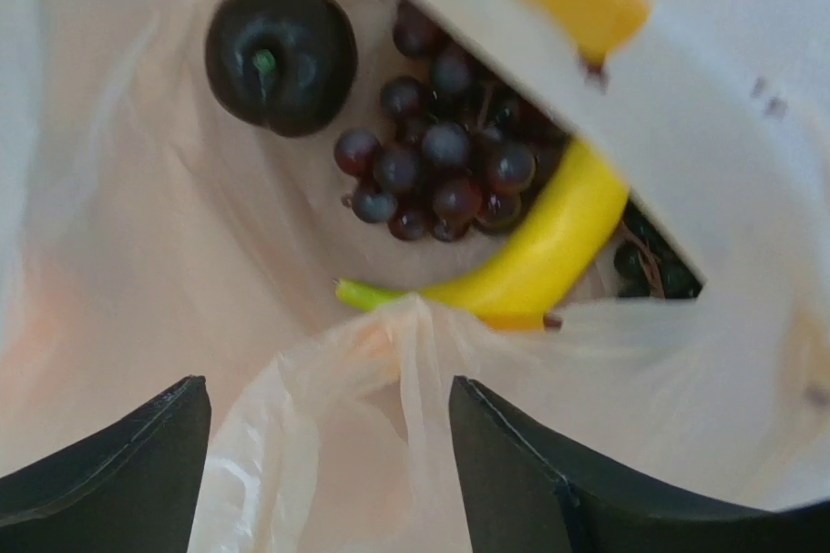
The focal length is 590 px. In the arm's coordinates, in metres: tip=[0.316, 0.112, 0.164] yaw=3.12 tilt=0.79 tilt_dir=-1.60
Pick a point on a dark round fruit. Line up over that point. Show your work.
Dark round fruit: at (281, 60)
Spot straight below the gripper: (331, 330)
Gap right in the picture ≈ -0.017 m
Gap up in the picture ≈ 0.112 m
Picture right, in the arm's axes = (cos(yaw), sin(yaw)) = (cos(3.12), sin(3.12)) = (-1.000, 0.022)
Picture up, in the arm's axes = (-sin(yaw), cos(yaw)) = (-0.022, -1.000)
Move = gap right × picture right + gap up × picture up = -0.017 × (-1.000, 0.022) + 0.112 × (-0.022, -1.000) = (0.015, -0.112) m
New position = tip + move = (0.316, 0.112) + (0.015, -0.112) = (0.331, 0.000) m
Distance to move = √(0.015² + (-0.112)²) = 0.113 m
Lined up to begin with (within 0.02 m)? 0.113 ≥ 0.02, so no
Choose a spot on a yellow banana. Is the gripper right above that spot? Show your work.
Yellow banana: at (548, 238)
Spot straight below the gripper: (331, 330)
Gap right in the picture ≈ 0.094 m
Gap up in the picture ≈ 0.042 m
Picture right, in the arm's axes = (cos(yaw), sin(yaw)) = (cos(3.12), sin(3.12)) = (-1.000, 0.022)
Picture up, in the arm's axes = (-sin(yaw), cos(yaw)) = (-0.022, -1.000)
Move = gap right × picture right + gap up × picture up = 0.094 × (-1.000, 0.022) + 0.042 × (-0.022, -1.000) = (-0.095, -0.040) m
New position = tip + move = (0.316, 0.112) + (-0.095, -0.040) = (0.221, 0.072) m
Distance to move = √((-0.095)² + (-0.040)²) = 0.103 m
Lined up (within 0.02 m)? 0.103 ≥ 0.02, so no
